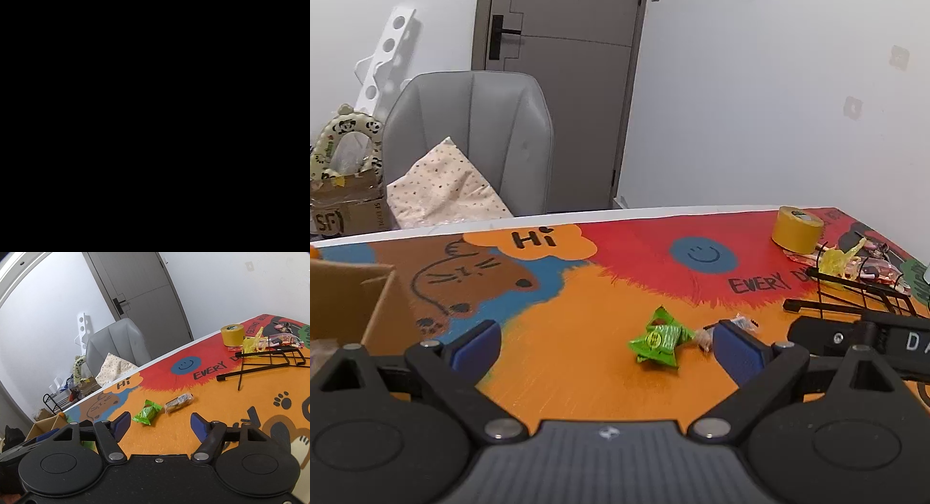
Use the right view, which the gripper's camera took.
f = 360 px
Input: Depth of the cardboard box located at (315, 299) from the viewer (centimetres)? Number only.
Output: 17.9
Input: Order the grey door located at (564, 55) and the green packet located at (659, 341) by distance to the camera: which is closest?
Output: green packet
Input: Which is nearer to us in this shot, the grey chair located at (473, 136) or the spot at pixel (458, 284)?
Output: spot at pixel (458, 284)
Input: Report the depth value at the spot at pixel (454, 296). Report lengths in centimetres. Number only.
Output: 32.4
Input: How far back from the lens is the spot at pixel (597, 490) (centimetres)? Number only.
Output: 4.6
